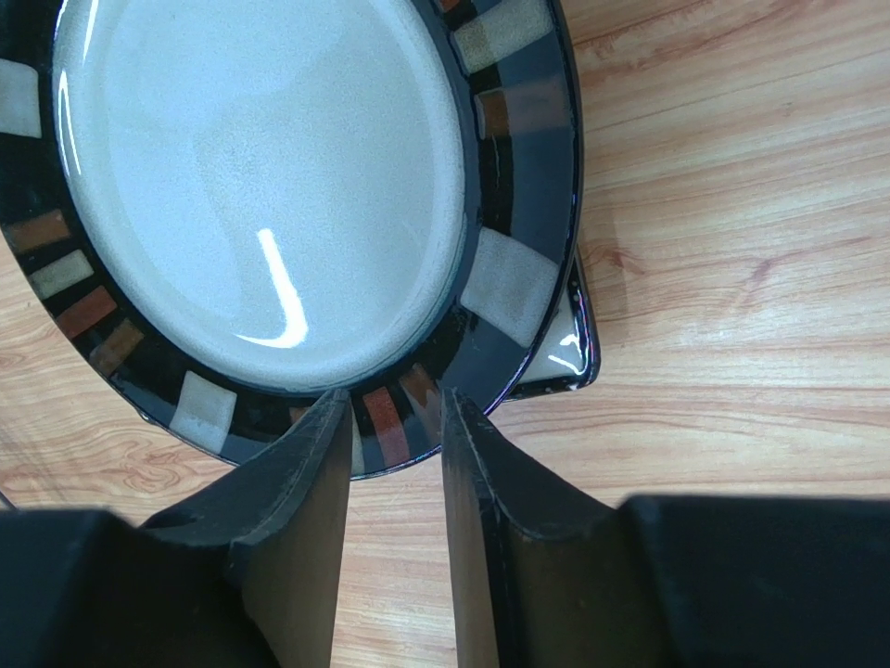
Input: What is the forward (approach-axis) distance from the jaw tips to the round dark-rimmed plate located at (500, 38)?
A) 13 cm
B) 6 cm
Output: B)
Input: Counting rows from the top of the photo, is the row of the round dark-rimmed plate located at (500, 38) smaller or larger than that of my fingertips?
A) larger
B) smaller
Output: B)
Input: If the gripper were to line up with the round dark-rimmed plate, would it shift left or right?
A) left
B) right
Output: B)
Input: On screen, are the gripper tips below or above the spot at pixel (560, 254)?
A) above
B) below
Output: B)
